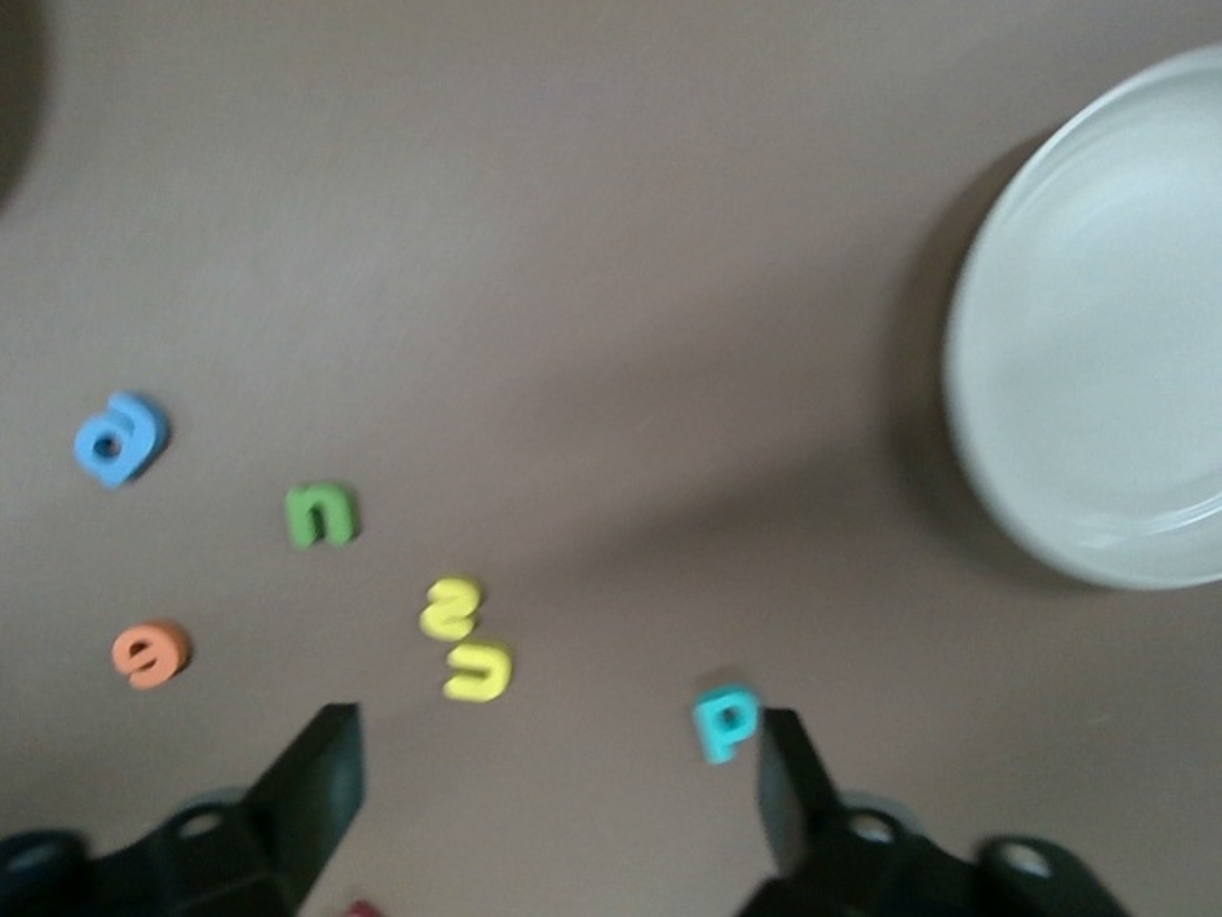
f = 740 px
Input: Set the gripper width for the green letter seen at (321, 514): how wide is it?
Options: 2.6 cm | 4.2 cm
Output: 2.6 cm
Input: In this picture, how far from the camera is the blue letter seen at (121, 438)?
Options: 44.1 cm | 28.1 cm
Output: 28.1 cm
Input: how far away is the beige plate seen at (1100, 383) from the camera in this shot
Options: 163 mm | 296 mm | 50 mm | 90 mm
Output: 296 mm
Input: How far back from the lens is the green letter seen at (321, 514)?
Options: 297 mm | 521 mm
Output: 297 mm
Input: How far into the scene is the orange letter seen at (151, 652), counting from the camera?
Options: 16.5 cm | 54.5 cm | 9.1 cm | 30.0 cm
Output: 30.0 cm
